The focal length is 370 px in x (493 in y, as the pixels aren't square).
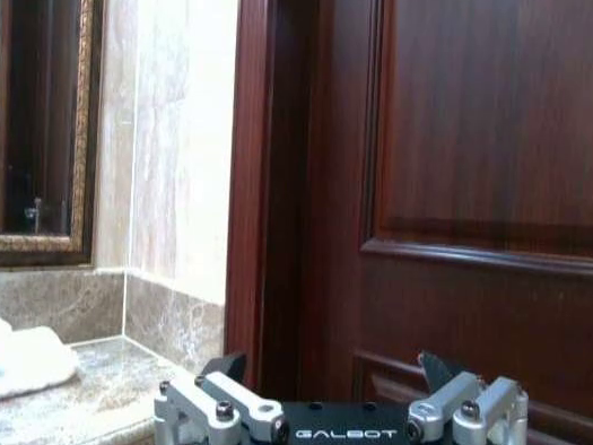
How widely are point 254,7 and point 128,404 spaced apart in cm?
51.9

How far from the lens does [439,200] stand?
0.53 m

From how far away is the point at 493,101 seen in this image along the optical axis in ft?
1.60

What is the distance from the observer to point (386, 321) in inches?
22.51

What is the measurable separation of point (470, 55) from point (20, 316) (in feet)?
2.84

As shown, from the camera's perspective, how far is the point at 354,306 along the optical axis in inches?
24.00

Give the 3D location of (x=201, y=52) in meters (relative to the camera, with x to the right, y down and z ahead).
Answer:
(-0.188, -0.257, 0.760)

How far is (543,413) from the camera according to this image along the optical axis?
43.0 cm

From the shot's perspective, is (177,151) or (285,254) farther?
(177,151)

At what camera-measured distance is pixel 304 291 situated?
67.4cm

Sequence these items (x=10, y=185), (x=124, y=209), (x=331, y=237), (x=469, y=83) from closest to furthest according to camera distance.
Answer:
(x=469, y=83) < (x=331, y=237) < (x=10, y=185) < (x=124, y=209)

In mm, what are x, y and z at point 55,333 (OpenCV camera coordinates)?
(-492, 172, 773)

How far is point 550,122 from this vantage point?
443 mm

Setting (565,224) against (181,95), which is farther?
(181,95)

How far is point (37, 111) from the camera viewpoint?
2.550 feet

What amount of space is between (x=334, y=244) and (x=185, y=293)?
0.30 meters

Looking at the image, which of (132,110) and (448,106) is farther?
(132,110)

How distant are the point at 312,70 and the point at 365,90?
0.378 feet

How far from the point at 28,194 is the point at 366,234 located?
2.226ft

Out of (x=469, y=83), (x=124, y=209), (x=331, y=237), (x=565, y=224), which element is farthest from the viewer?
(x=124, y=209)

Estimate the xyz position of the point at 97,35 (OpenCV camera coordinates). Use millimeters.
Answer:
(-423, -299, 819)

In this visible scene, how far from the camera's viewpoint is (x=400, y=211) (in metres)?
0.57

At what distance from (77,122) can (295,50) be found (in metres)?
0.48
